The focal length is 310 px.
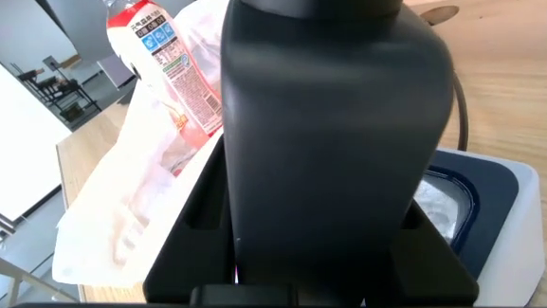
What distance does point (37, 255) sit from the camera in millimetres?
2105

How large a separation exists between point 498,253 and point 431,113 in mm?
86

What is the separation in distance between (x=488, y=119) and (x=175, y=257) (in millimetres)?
247

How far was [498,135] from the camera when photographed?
21.7 centimetres

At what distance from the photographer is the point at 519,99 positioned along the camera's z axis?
0.23 m

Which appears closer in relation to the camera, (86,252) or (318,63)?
(318,63)

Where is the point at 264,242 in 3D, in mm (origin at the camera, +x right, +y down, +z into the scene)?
(-2, 20, 70)

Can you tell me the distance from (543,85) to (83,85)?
17.131 feet

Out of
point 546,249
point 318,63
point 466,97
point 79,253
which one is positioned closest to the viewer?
point 318,63

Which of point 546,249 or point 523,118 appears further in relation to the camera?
point 523,118

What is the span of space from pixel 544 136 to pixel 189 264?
0.23 m

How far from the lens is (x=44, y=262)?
199.4 cm

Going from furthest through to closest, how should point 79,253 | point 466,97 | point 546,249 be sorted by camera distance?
1. point 79,253
2. point 466,97
3. point 546,249

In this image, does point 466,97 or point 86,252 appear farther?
point 86,252

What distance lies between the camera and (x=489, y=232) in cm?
10.9

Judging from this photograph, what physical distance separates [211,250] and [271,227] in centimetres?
1.8

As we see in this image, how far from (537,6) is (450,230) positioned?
1.027 feet

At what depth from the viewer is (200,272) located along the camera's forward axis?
0.229 feet

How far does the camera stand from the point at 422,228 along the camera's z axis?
8.4 centimetres

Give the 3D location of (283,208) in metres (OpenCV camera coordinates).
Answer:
(0.002, 0.011, 0.063)

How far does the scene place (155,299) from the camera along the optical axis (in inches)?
2.56

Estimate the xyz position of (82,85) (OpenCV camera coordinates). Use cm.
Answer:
(-272.2, -97.1, 438.6)

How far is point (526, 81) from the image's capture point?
9.52 inches
